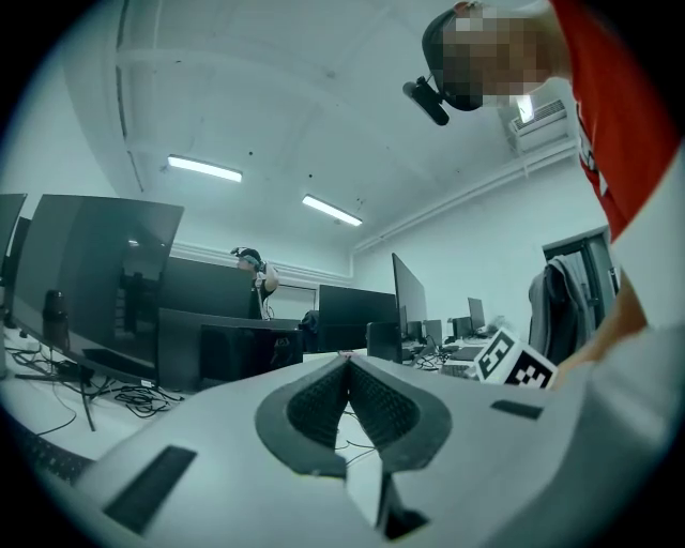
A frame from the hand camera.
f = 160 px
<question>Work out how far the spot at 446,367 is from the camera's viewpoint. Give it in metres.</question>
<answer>0.63 m</answer>
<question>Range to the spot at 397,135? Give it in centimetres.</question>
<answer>185 cm</answer>
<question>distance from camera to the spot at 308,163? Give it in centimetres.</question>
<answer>238 cm</answer>
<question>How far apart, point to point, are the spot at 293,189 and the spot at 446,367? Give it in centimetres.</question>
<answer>341 cm</answer>
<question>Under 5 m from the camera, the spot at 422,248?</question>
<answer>yes</answer>
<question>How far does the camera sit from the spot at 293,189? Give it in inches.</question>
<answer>114 in</answer>
